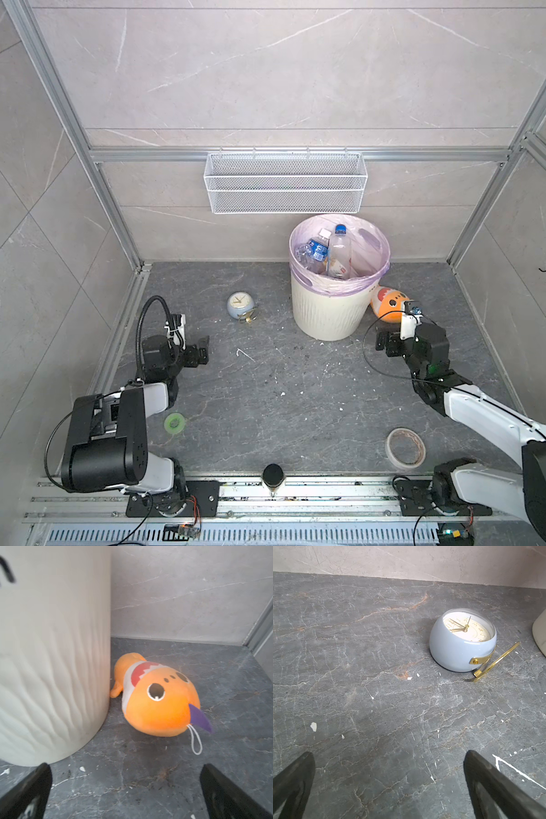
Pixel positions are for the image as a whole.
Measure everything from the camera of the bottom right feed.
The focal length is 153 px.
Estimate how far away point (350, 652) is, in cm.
23.1
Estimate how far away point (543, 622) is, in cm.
27.8
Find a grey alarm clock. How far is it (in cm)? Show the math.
Pixel: (455, 645)
Edges: (433, 624), (490, 656)
Span in pixels = sqrt((490 - 433)**2 + (656 - 624)**2) = 65 px
Actual span ~ 8.3 cm
Depth = focal length * actual span / span in pixels = 153 * 8.3 / 65 = 19.5 cm
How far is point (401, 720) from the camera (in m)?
0.18
